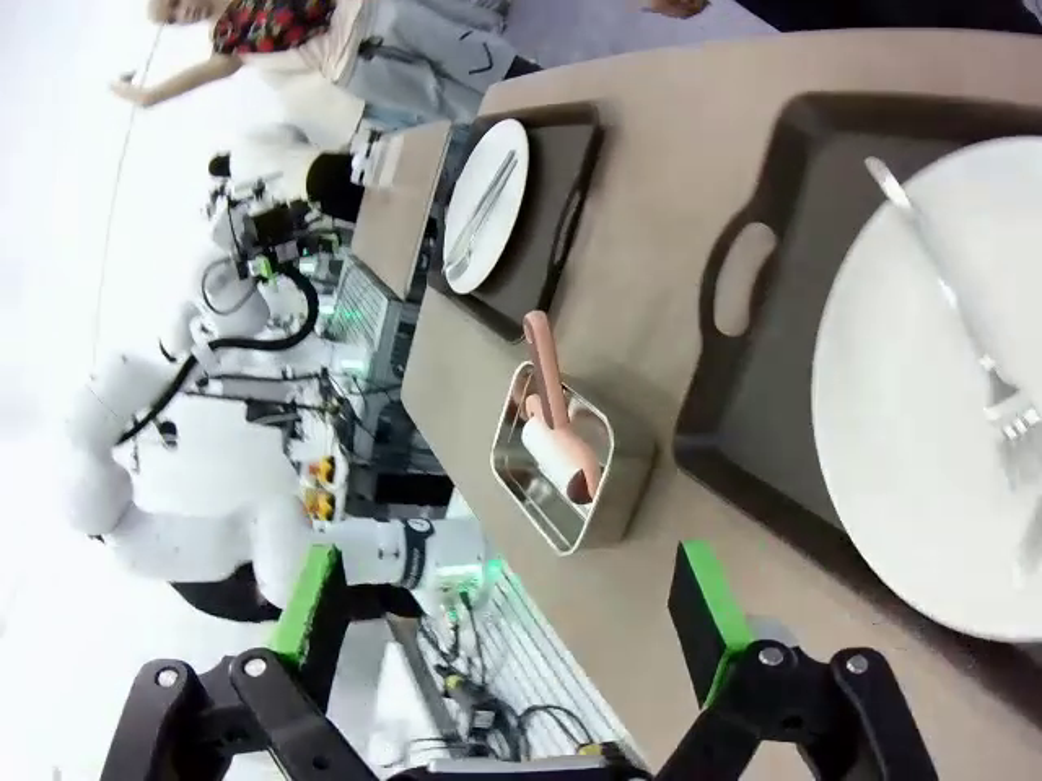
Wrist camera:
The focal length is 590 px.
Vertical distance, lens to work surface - 33.6 cm
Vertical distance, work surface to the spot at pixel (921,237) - 2.3 cm
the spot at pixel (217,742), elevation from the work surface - 33.4 cm
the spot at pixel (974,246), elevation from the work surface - 1.8 cm
